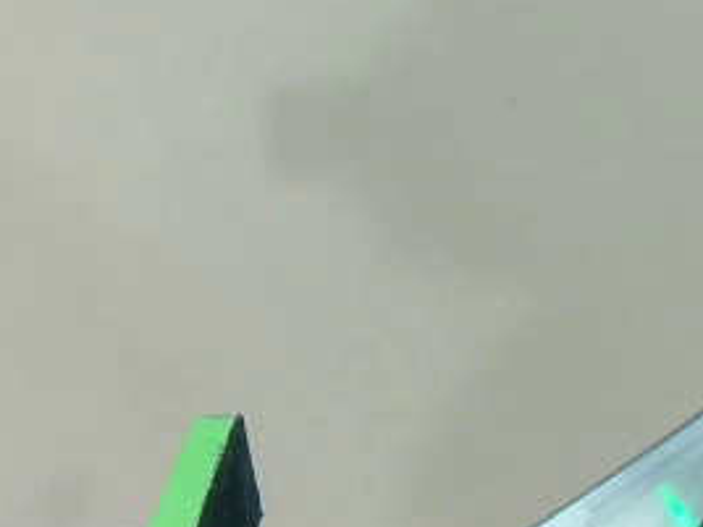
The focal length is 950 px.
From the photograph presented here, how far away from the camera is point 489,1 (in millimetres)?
313

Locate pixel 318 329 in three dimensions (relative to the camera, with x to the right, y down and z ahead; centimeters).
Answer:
(-1.2, 2.4, 34.8)

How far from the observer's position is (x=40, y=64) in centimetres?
31.4

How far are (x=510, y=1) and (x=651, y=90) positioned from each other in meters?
0.06

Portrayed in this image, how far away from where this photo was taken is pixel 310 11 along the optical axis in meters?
0.31

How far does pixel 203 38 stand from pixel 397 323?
0.403ft

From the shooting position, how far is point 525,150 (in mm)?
330

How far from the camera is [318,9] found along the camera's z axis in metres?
0.31

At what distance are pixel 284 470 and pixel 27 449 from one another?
102 mm

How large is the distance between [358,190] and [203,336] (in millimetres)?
78

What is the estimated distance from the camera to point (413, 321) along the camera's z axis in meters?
0.35

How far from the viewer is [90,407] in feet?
1.16

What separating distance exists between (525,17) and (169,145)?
0.428ft

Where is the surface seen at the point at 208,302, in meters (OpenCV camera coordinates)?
(-0.052, 0.015, 0.343)

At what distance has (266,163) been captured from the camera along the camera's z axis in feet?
1.07

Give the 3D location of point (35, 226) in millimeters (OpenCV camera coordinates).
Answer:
(-114, -11, 331)

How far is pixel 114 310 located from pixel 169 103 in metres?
0.08

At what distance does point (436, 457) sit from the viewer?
1.202 ft
